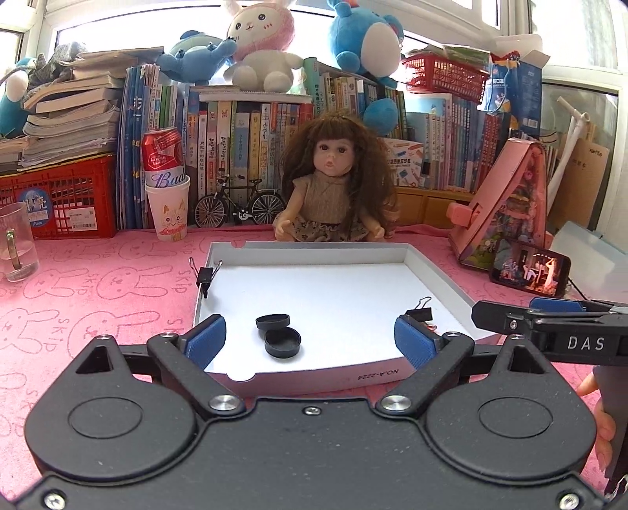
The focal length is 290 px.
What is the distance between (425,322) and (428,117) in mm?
454

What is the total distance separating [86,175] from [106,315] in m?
0.283

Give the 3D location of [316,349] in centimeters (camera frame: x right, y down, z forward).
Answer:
(0.4, 9.6, 26.6)

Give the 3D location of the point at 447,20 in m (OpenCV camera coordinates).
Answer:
(0.387, -0.650, 0.581)

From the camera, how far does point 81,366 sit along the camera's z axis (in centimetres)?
6.4

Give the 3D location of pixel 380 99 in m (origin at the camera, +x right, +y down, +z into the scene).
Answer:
(0.142, -0.310, 0.545)

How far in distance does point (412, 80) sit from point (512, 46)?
1.296ft

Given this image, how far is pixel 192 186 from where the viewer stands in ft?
1.649

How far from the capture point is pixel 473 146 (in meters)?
0.632

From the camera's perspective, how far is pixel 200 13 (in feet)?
1.624

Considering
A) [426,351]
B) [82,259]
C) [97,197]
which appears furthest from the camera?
[97,197]

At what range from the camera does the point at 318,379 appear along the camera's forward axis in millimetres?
207

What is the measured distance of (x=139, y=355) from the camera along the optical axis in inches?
3.24

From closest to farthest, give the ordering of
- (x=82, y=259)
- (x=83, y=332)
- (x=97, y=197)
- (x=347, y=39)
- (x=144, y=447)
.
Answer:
(x=144, y=447) → (x=83, y=332) → (x=82, y=259) → (x=97, y=197) → (x=347, y=39)

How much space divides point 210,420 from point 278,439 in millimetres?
16

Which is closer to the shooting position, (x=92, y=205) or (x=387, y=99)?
(x=92, y=205)

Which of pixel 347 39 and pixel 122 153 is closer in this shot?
pixel 122 153

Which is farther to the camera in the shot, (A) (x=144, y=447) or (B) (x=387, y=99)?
(B) (x=387, y=99)

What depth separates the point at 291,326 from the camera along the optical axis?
11.57 inches

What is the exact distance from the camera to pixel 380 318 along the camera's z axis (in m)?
0.320

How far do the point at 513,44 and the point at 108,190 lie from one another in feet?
3.553

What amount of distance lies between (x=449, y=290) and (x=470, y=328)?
62mm

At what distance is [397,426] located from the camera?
0.052 m
